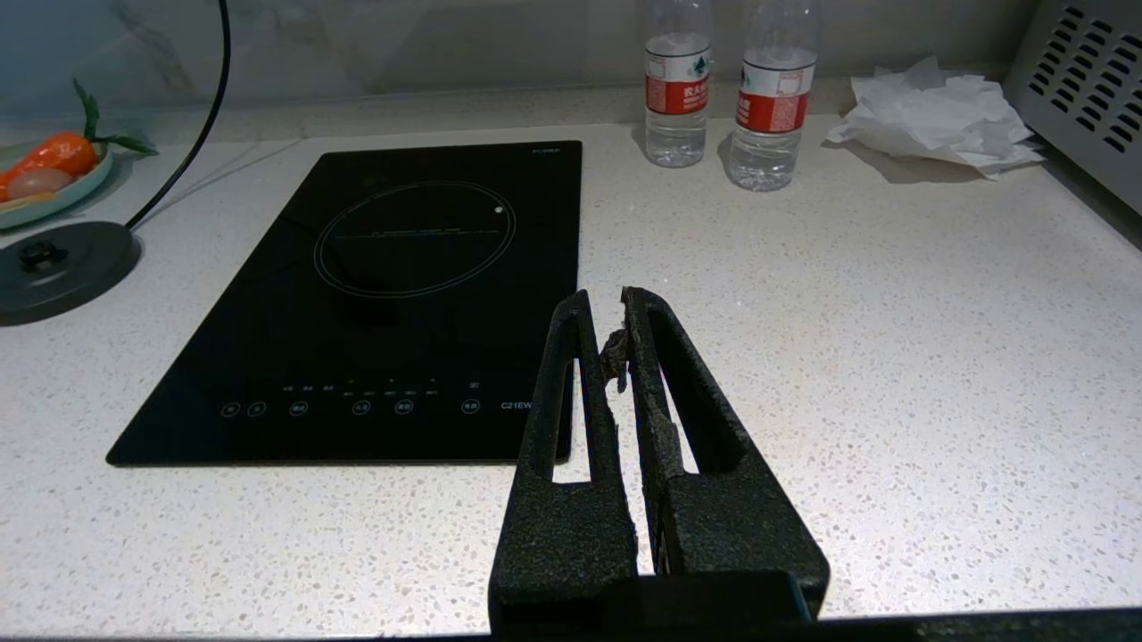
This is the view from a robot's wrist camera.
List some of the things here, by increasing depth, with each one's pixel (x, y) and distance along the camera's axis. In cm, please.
black induction cooktop: [400, 305], 46.9 cm
clear plastic water bottle: [780, 56], 49.0 cm
clear plastic water bottle: [678, 33], 52.8 cm
gray perforated metal appliance: [1074, 78], 52.9 cm
crumpled white tissue: [922, 111], 59.0 cm
brown egg: [41, 180], 61.4 cm
orange carrot: [70, 152], 64.0 cm

